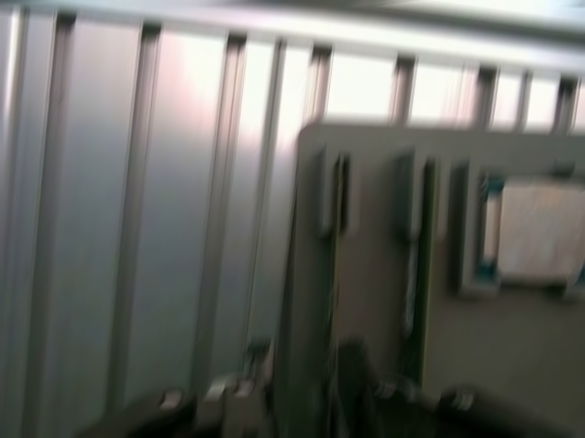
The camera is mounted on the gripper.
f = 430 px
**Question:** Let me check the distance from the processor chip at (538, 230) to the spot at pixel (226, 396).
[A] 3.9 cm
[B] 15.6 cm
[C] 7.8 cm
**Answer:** B

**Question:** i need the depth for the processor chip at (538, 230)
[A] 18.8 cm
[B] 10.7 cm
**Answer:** A

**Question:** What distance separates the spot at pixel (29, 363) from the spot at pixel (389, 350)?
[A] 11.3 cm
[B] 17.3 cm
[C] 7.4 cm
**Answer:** B

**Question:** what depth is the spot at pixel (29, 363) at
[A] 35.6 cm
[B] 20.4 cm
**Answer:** B

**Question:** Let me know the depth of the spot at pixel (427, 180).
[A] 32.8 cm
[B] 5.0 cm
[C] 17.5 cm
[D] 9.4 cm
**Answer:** C

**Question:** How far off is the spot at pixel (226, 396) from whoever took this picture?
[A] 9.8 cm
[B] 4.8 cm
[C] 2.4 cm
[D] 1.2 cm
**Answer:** A

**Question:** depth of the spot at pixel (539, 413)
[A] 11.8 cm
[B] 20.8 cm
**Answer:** B

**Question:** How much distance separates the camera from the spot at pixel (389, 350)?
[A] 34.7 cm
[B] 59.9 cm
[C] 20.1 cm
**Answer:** C

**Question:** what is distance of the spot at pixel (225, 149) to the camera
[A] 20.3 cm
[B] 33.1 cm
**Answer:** A

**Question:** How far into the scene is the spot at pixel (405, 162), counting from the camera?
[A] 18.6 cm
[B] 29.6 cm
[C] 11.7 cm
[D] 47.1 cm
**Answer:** A

